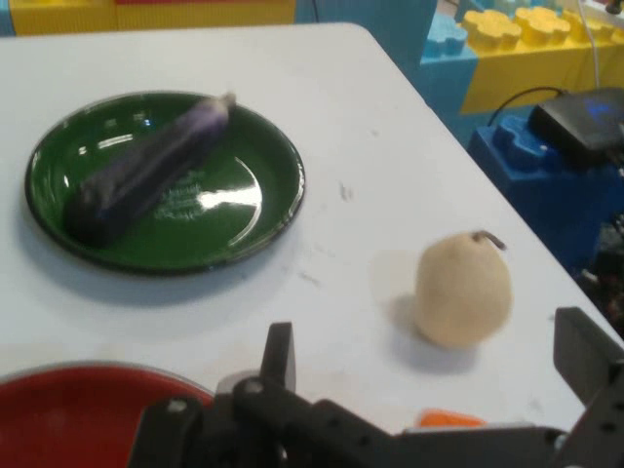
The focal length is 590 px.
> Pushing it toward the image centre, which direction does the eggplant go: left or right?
Right.
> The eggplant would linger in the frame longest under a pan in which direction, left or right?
Left.
